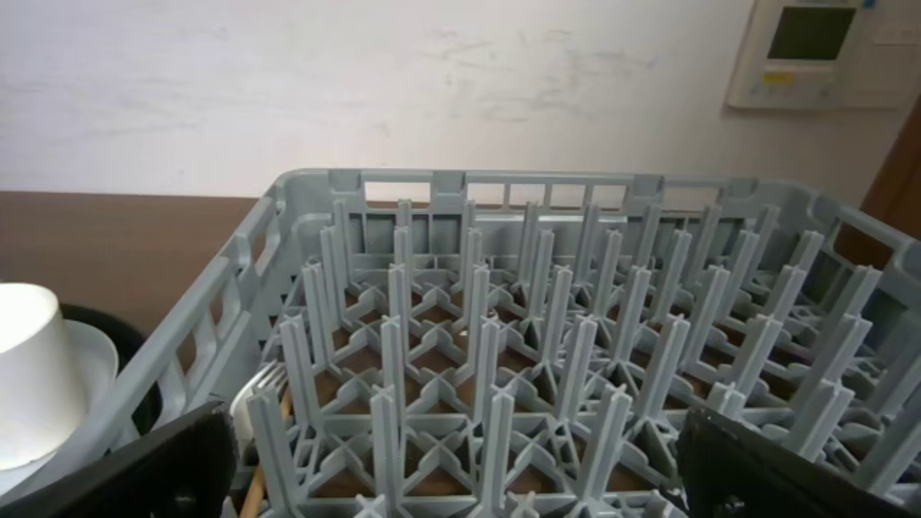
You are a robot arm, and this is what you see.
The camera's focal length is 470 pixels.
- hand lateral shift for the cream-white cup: 22.4 centimetres left
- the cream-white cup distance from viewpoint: 25.0 centimetres
